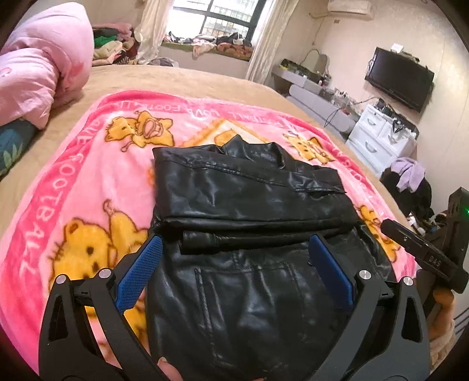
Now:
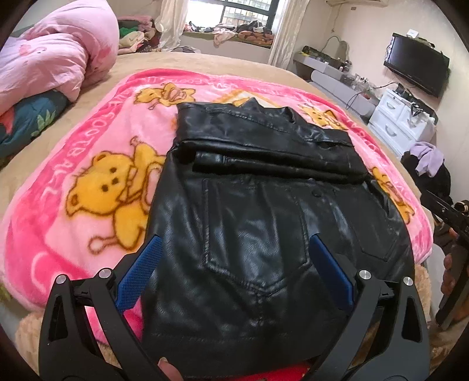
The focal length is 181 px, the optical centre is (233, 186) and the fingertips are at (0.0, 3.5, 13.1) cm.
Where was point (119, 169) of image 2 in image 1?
[96, 250]
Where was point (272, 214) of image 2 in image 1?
[271, 301]
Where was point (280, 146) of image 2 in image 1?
[275, 212]
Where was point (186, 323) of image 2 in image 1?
out of view
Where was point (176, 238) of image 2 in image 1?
[181, 345]
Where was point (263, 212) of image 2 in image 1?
[261, 299]
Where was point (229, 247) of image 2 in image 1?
[233, 342]
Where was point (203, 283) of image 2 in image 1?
[213, 376]
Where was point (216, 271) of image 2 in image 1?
[224, 366]
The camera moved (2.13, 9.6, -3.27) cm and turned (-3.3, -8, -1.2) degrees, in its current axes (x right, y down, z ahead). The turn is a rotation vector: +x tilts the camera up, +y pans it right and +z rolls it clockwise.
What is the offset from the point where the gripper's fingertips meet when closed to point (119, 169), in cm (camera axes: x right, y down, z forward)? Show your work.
In image 1: (96, 250)
Lens distortion: too large to triangulate
Depth by eye: about 23.9 cm
Right of the camera: about -17.8 cm
Down from the camera: about -2.6 cm
From the fingertips = (right, down, depth) - fingertips = (-17.8, -2.6, 23.9) - (0.0, 3.5, 13.1) = (-17.8, -6.1, 10.8) cm
Between the fingers? no
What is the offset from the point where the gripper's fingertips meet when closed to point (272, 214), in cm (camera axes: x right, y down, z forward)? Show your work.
In image 1: (271, 301)
Lens distortion: too large to triangulate
Depth by eye: about 21.9 cm
Right of the camera = (x - centre x) * depth / focal length = (272 - 233) * 21.9 / 181 = 4.7 cm
Down from the camera = (y - centre y) * depth / focal length = (214 - 186) * 21.9 / 181 = 3.4 cm
From the fingertips = (right, down, depth) - fingertips = (4.7, 3.4, 21.9) - (0.0, 3.5, 13.1) = (4.7, -0.1, 8.8) cm
Between the fingers? no
